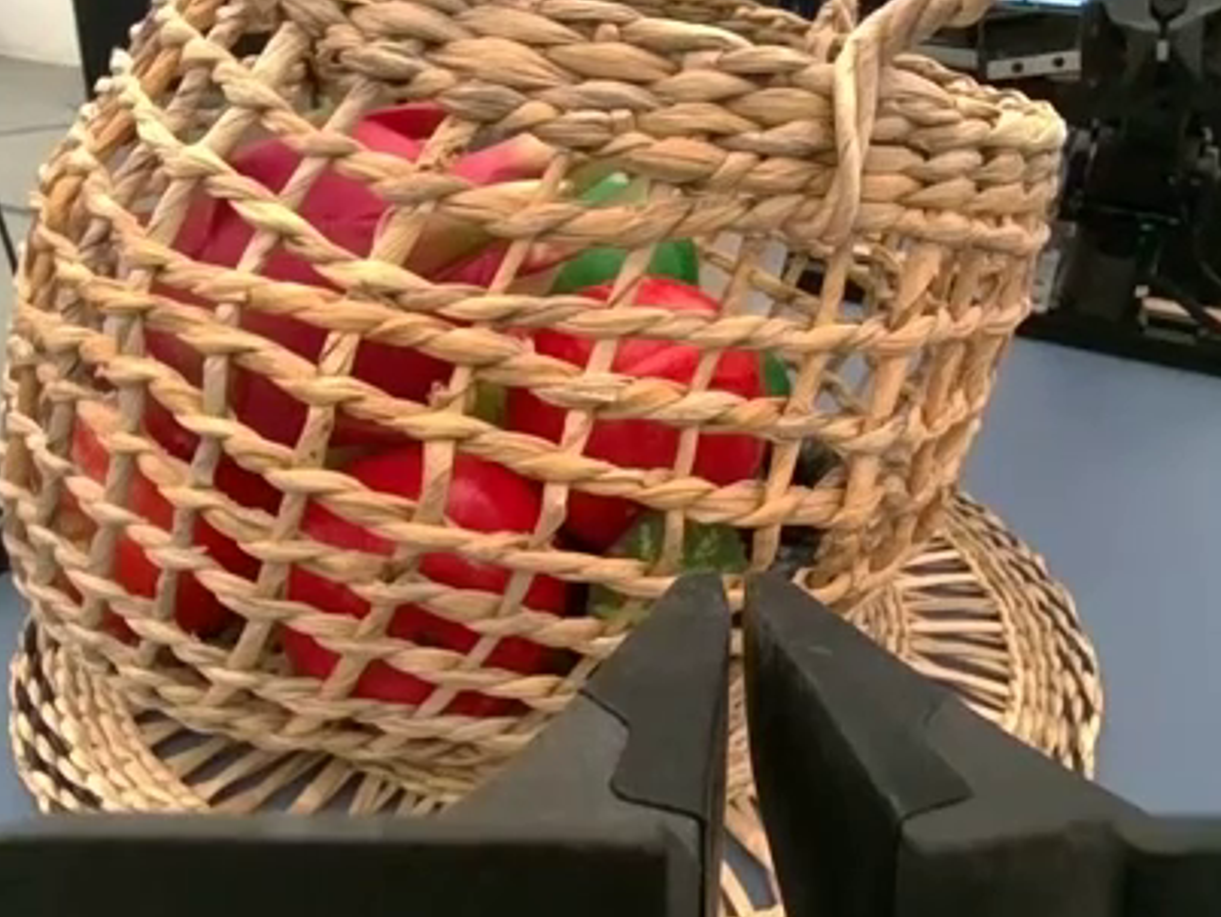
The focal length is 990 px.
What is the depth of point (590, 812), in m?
0.058
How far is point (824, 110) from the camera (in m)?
0.218
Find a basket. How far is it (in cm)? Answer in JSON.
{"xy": [265, 575], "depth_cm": 23.8}
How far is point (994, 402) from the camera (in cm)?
59.9
